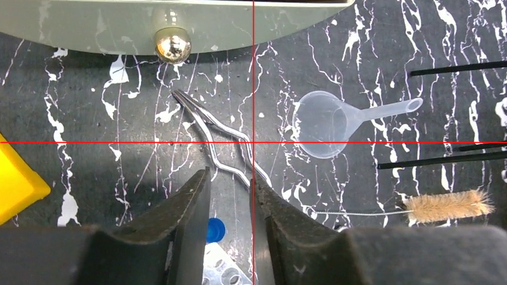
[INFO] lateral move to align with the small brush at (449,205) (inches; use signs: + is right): +8.8
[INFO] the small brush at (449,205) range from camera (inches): 11.4
